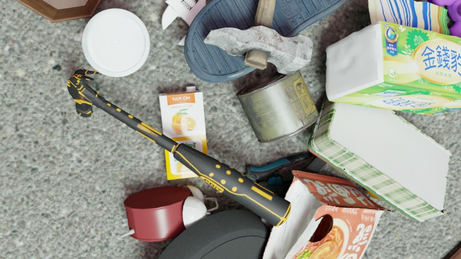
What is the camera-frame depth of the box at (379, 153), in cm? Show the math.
Edges: (321, 110), (445, 196)
True size parallel to the image plane ≈ 20.9 cm
Apparent size = √((445 - 321)² + (196 - 110)²) = 151 px
Focal length ≈ 480 px
Distance = focal length · true size / apparent size = 480 · 20.9 / 151 = 66.4 cm
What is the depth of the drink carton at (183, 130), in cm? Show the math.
Edges: (186, 86), (196, 177)
True size parallel to the image plane ≈ 12.7 cm
Apparent size = √((196 - 186)² + (177 - 86)²) = 92 px
Distance = focal length · true size / apparent size = 480 · 12.7 / 92 = 66.3 cm
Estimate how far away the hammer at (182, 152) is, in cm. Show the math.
Edges: (68, 79), (281, 224)
True size parallel to the image plane ≈ 32.1 cm
Apparent size = √((281 - 68)² + (224 - 79)²) = 258 px
Distance = focal length · true size / apparent size = 480 · 32.1 / 258 = 59.7 cm
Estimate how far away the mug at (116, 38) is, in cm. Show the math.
Edges: (115, 8), (115, 77)
True size parallel to the image plane ≈ 8.8 cm
Apparent size = 77 - 8 = 69 px
Distance = focal length · true size / apparent size = 480 · 8.8 / 69 = 61.2 cm
